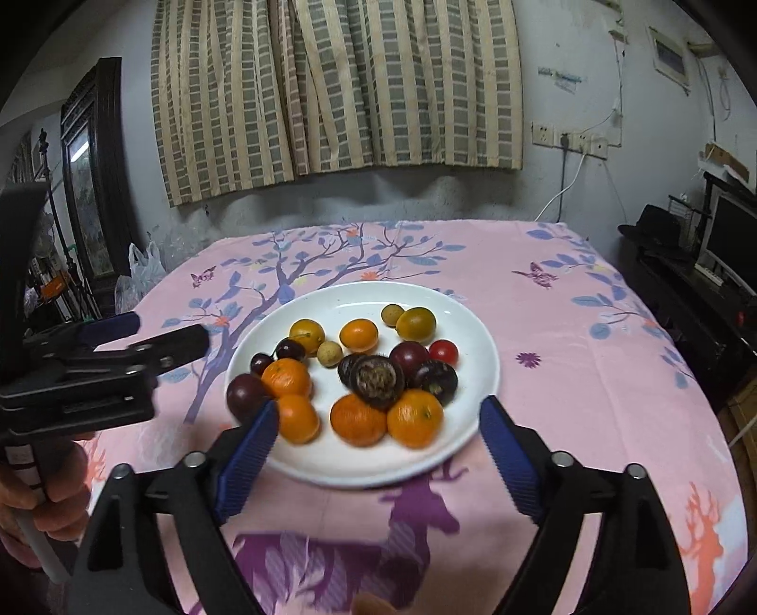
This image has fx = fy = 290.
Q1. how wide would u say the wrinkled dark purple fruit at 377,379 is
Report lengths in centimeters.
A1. 3.7

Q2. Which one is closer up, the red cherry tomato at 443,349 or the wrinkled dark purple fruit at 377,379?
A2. wrinkled dark purple fruit

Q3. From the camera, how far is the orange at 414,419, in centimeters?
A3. 18.8

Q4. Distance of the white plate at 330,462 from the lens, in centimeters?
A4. 19.9

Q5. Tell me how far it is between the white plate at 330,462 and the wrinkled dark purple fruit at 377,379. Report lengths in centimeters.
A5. 7.6

